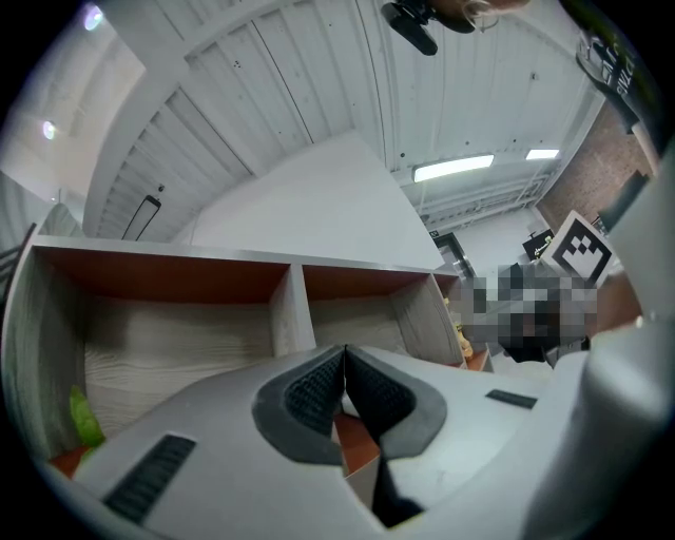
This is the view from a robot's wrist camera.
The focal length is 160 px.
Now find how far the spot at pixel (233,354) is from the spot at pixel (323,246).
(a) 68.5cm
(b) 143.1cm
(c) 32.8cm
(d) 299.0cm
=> (a) 68.5cm
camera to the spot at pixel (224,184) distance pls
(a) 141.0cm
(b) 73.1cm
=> (a) 141.0cm
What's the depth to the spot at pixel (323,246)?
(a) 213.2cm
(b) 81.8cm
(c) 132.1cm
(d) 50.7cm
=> (b) 81.8cm
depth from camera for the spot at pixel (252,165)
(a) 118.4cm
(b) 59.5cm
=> (a) 118.4cm
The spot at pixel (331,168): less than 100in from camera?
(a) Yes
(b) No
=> (a) Yes
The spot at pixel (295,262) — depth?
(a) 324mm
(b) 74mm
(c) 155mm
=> (c) 155mm
